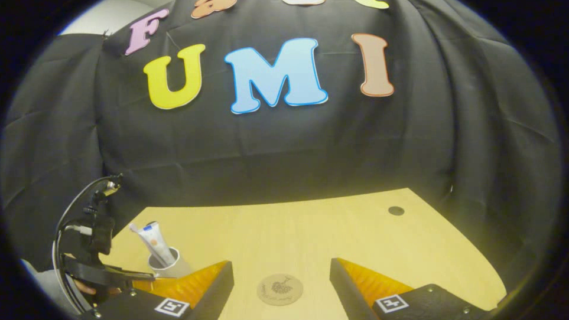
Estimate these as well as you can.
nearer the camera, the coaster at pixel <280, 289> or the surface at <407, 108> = coaster at pixel <280, 289>
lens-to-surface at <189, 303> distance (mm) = 67
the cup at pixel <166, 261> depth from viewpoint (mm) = 266
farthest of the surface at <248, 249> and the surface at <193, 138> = surface at <193, 138>
